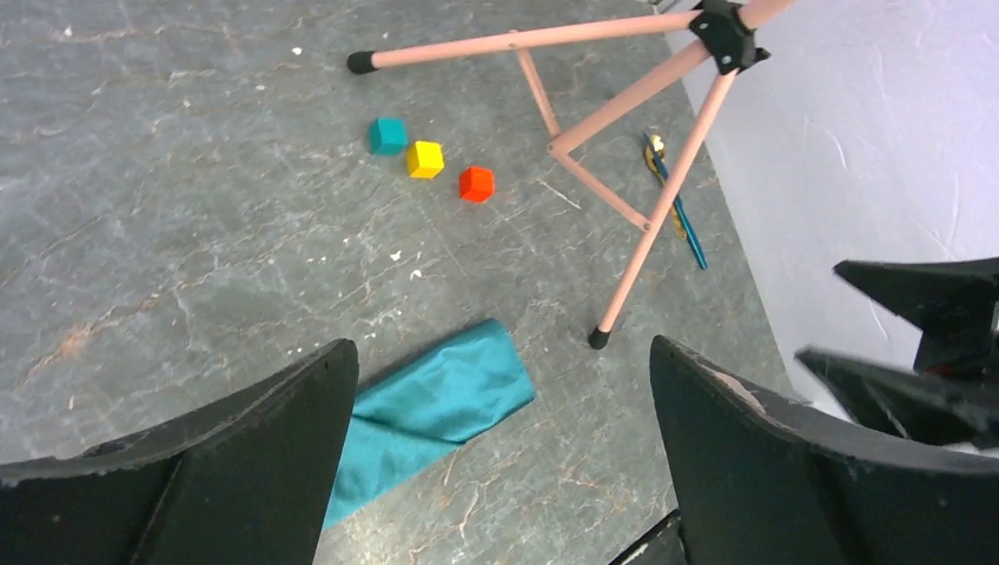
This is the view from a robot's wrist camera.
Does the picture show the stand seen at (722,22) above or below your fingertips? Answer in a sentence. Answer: The stand seen at (722,22) appears above the fingertips in the picture.
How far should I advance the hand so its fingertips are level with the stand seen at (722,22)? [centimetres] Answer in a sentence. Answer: The along-axis distance from the fingertips to the stand seen at (722,22) works out to 31.1 cm.
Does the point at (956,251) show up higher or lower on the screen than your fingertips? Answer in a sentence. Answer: The point at (956,251) is higher in the photo.
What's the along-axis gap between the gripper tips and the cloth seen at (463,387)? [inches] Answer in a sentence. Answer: Along the tool axis, the cloth seen at (463,387) sits beyond the tool tip by 5.2 in.
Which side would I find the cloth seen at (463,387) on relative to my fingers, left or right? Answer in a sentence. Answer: The cloth seen at (463,387) lies to the gripper's left.
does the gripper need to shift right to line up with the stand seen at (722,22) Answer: Yep.
